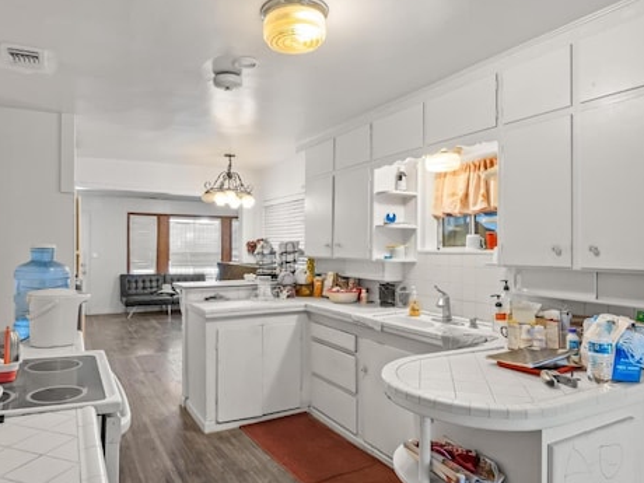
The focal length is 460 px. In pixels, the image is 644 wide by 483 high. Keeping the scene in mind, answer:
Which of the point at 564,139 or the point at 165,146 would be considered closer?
the point at 564,139

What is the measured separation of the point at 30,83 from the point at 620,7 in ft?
10.4

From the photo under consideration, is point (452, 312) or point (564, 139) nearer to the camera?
point (564, 139)

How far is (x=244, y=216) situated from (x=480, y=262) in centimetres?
417

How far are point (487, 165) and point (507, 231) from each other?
0.76m

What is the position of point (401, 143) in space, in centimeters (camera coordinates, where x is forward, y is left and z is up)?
(326, -53, 67)

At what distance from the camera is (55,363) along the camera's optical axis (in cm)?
177

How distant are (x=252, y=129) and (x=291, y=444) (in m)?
2.64

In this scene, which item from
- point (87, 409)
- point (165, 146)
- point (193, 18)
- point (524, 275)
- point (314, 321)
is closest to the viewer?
point (87, 409)

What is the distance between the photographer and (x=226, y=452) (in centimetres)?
300

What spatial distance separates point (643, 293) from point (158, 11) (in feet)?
8.03

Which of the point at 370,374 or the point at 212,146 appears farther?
the point at 212,146

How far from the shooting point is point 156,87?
298 centimetres

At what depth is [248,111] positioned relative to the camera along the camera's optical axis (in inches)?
142

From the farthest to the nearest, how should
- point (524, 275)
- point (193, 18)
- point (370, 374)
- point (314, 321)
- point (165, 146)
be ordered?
point (165, 146)
point (314, 321)
point (370, 374)
point (524, 275)
point (193, 18)

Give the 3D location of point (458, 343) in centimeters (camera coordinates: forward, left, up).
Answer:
(252, -71, -54)

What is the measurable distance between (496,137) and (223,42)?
1521 mm

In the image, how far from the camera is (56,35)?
7.22ft

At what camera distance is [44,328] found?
1.99m

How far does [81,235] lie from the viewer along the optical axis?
28.0 feet

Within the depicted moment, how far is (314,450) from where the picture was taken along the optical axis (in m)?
3.08

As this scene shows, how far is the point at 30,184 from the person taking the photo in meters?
3.29

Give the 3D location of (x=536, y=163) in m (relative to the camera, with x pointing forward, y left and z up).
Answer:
(2.38, -1.05, 0.38)
